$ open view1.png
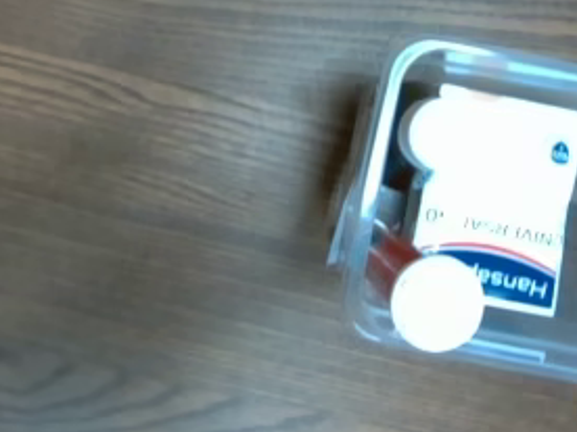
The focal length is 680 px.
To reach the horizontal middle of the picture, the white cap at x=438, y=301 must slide left.
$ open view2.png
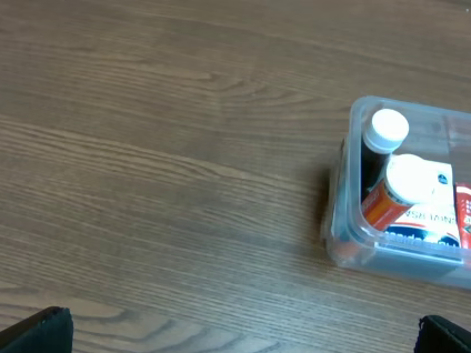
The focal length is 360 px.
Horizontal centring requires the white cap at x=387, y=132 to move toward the left.
